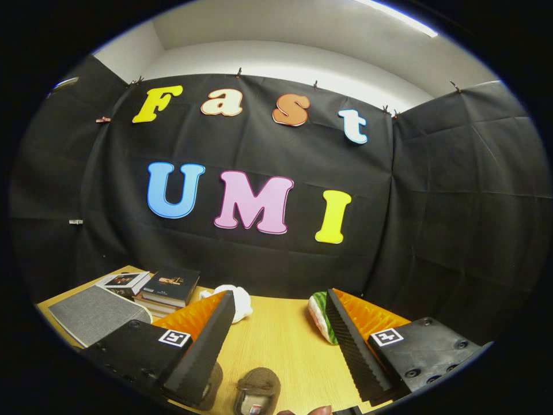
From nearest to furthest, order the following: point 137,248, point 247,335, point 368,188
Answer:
point 247,335
point 137,248
point 368,188

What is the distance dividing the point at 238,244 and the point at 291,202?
0.355 metres

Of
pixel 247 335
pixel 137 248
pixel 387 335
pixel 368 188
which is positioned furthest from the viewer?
pixel 368 188

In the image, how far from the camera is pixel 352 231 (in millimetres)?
984

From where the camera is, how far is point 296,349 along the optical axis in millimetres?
411

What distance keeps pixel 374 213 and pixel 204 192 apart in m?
0.943

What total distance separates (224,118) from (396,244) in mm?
1230

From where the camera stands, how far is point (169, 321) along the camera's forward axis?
0.079 metres

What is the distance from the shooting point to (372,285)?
94.6 centimetres

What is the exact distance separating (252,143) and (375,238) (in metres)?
0.928

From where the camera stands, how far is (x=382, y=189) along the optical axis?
1.019 meters

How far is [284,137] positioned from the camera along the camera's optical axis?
939mm

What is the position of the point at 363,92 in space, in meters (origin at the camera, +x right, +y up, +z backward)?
(0.637, 1.011, -1.062)

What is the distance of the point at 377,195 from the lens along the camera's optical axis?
1.011 m

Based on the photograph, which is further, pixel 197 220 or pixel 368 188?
pixel 368 188

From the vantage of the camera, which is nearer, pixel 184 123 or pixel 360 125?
pixel 184 123

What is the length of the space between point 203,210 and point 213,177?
19.4cm

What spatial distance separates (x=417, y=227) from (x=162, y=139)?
145.3cm

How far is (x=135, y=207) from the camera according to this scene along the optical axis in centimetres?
81.6

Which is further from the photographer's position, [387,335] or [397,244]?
[397,244]

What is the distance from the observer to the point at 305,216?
37.31 inches

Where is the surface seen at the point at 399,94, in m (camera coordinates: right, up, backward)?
(1.072, 1.179, -1.113)

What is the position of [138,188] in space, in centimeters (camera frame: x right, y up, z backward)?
(-74.9, 12.8, -82.2)
